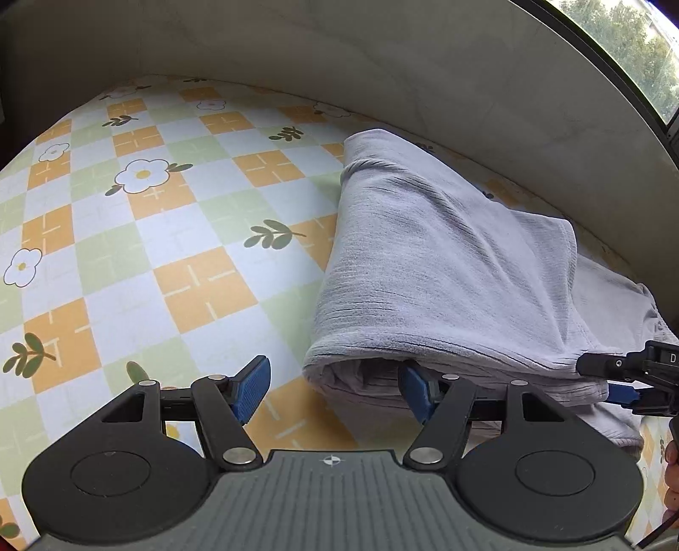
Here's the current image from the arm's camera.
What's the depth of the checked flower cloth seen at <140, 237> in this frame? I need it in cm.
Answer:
Roughly 21.8 cm
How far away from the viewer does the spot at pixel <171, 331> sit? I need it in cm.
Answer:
Roughly 18.5 cm
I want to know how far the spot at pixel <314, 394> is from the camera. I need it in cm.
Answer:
Roughly 18.9 cm
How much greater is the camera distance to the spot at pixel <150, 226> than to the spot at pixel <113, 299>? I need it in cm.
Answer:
Roughly 4.3 cm
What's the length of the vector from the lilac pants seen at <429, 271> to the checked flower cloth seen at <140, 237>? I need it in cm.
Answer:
Roughly 21.3 cm
